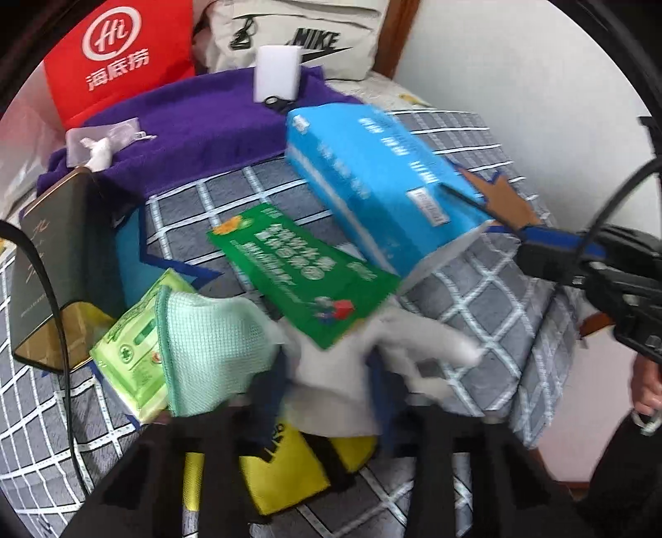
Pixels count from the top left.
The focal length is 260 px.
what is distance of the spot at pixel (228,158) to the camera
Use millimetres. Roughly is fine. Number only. 182
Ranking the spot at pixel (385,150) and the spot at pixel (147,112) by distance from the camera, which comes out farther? spot at pixel (147,112)
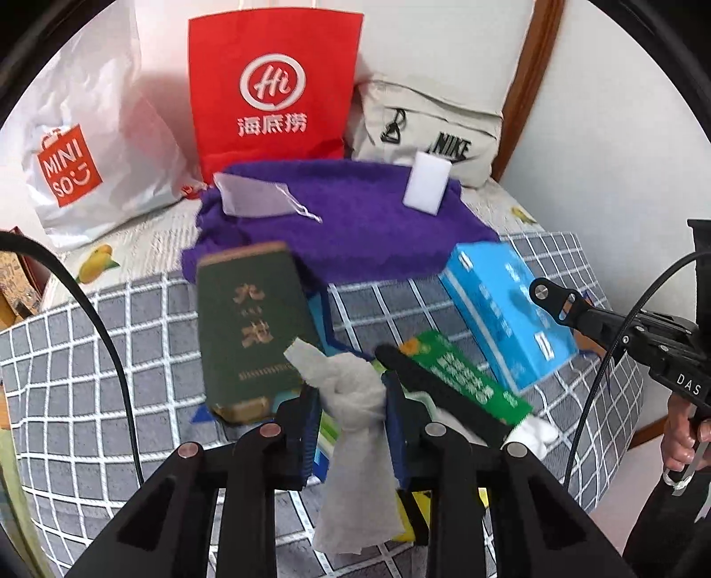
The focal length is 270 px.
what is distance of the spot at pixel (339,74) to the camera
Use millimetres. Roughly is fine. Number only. 267
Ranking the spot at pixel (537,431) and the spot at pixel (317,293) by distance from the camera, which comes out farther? spot at pixel (317,293)
